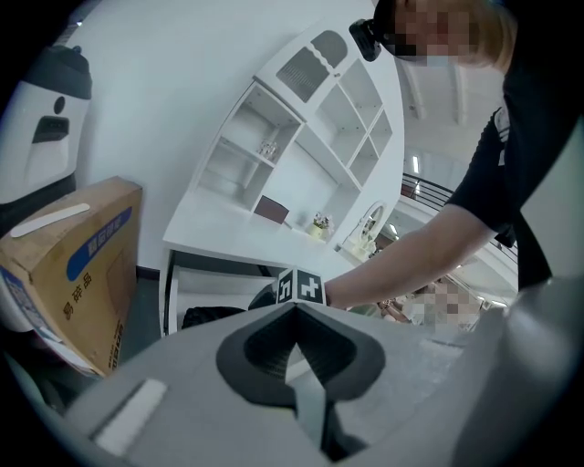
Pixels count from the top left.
Please tell me the depth of the spot at pixel 224,152 as seen from the camera. Answer in inches. Answer: 23.8
Please tell me the depth of the spot at pixel 306,215 as seen from the camera. Answer in inches. Answer: 43.2
Please tell me the depth of the spot at pixel 370,162 as seen from the camera. Answer in inches. Answer: 36.9
Please tell me the depth of the spot at pixel 188,209 as seen from the camera. Answer in inches. Answer: 12.8
Please tell me the depth of the spot at pixel 288,153 as seen from the camera. Answer in inches. Answer: 30.5
Please tell me the depth of the spot at pixel 166,270 as seen from the camera. Answer in inches. Answer: 9.0
50 inches: is the spot at pixel 238,201 farther than that from the camera? Answer: Nope
